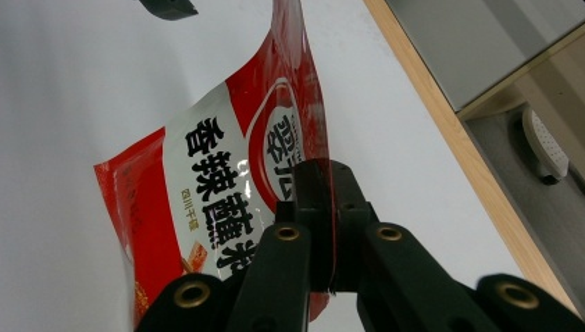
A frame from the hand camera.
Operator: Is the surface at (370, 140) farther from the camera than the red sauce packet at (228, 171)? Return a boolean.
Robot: true
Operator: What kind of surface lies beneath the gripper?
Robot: A white tabletop with a light wood-coloured edge lies beneath the gripper.
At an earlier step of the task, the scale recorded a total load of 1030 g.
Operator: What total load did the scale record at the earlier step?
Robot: The scale recorded a total load of 1030 g.
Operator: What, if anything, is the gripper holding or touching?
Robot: The gripper is holding a red and pale packet printed with large black Chinese characters.
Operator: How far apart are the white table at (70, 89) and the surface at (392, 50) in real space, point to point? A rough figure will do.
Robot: 405mm
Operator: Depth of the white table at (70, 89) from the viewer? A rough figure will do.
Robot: 248mm
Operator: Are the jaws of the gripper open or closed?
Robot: The jaws of the gripper are closed.
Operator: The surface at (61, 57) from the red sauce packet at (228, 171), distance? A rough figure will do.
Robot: 203mm
